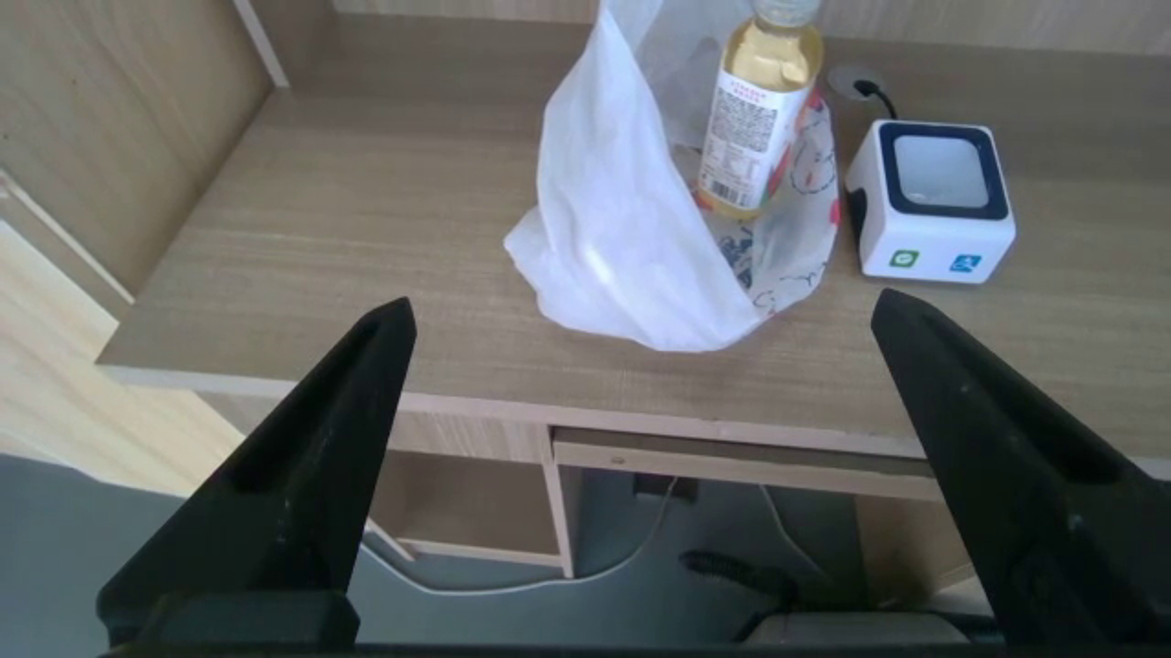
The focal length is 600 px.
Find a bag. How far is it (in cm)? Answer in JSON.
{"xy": [652, 273], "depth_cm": 37.8}
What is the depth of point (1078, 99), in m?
0.61
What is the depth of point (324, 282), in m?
0.46
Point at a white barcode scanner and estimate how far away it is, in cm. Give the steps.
Position in the image: (924, 180)
Endpoints: (925, 278), (936, 125)
Span in the image = sqrt((936 - 925)^2 + (278 - 125)^2) = 153 px
Actual span: about 12.2 cm
Depth = focal length * actual span / span in the image = 600 * 12.2 / 153 = 47.8 cm
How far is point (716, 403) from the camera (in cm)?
40.9
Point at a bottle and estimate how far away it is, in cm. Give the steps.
Position in the image: (771, 64)
Endpoints: (717, 88), (798, 117)
Span in the image = sqrt((798 - 717)^2 + (117 - 88)^2) = 86 px
Actual span: about 6.0 cm
Depth = focal length * actual span / span in the image = 600 * 6.0 / 86 = 41.9 cm
